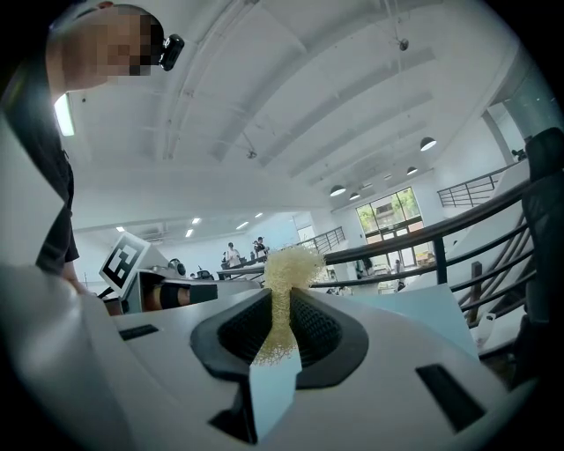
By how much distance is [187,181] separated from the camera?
2.516m

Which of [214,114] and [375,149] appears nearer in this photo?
[214,114]

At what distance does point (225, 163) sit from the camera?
3.222 metres

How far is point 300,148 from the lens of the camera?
3.766m

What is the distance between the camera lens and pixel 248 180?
3.740 m

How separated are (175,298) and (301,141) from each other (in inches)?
166.19

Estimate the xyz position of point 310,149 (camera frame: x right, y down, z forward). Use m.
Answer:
(0.989, -2.431, 3.913)

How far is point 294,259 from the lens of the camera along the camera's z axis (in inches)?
4.00

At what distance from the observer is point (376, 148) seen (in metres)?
3.943

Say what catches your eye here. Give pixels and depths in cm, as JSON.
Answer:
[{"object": "scrubber", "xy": [286, 269], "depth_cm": 9.9}]

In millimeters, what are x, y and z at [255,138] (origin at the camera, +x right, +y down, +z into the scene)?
(-629, -2158, 2981)

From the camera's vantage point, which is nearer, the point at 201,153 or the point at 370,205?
the point at 201,153

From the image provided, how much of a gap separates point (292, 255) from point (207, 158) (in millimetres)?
3652

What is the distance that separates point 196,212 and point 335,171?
17.245 ft

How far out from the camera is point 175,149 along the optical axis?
1977mm

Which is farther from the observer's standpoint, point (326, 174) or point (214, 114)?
point (326, 174)

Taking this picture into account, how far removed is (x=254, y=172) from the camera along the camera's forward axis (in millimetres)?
3908

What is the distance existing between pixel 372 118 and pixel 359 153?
5.328 feet
